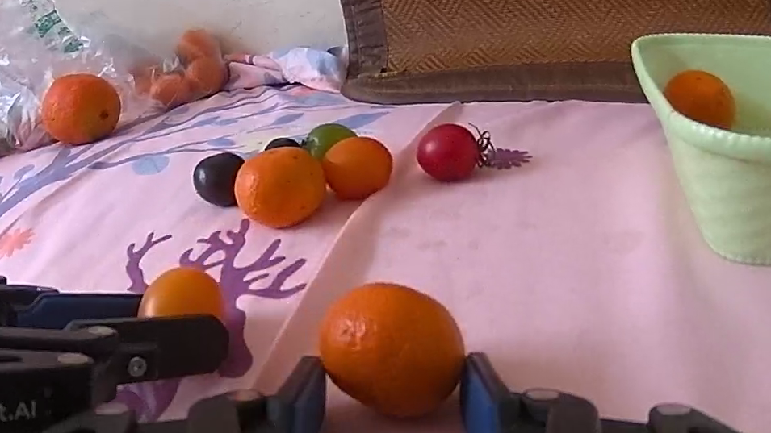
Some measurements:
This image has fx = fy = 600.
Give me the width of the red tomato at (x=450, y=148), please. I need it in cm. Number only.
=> 2.9
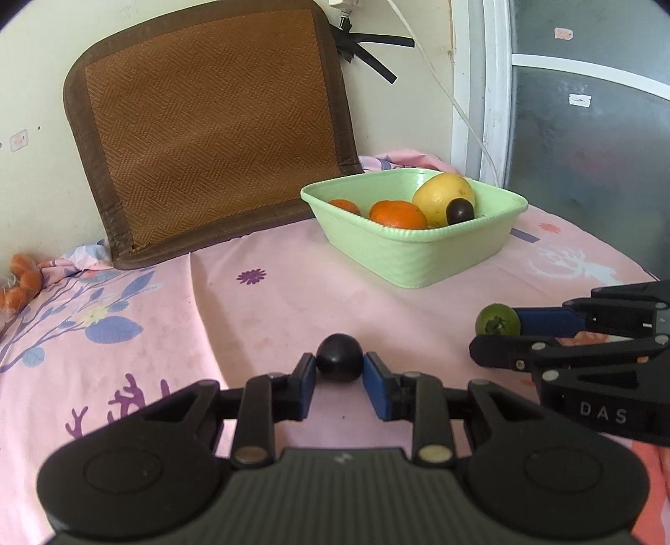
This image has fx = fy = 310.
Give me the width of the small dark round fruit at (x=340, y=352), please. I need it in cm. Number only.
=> 2.3
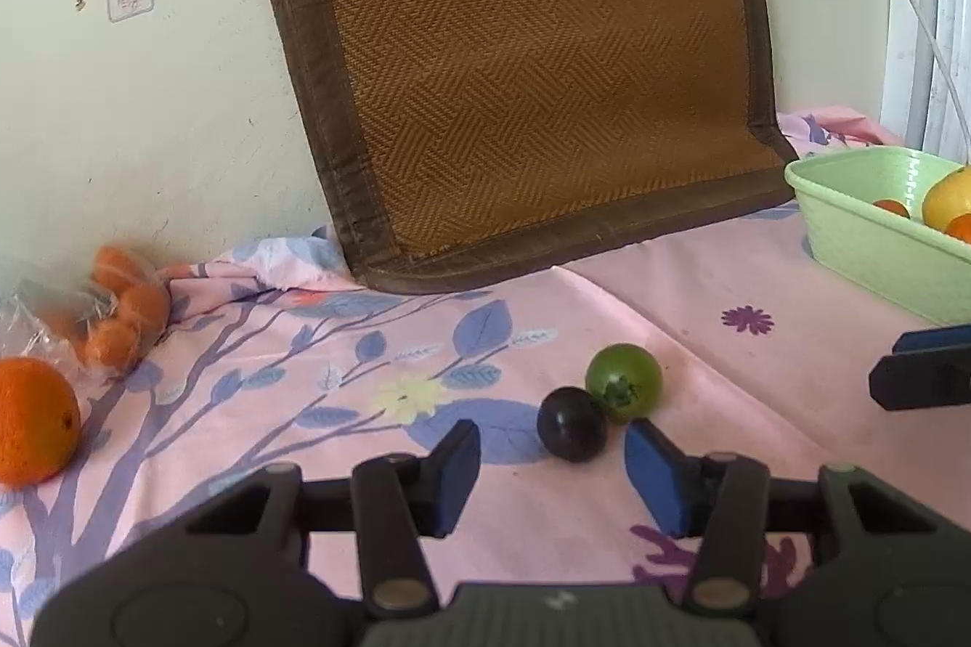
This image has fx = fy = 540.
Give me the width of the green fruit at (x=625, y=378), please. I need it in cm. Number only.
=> 2.5
